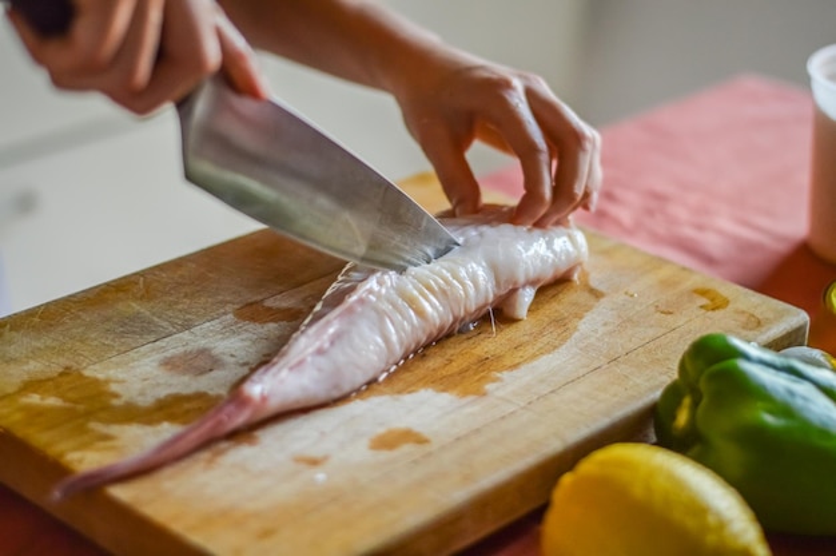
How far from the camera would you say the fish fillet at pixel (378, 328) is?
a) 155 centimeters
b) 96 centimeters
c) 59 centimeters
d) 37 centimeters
b
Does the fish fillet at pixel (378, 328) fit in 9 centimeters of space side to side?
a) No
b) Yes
b
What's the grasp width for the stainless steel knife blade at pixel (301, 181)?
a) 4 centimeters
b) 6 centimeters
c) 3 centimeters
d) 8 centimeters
b
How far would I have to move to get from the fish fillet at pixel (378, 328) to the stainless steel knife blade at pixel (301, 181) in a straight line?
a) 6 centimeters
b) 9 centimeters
b
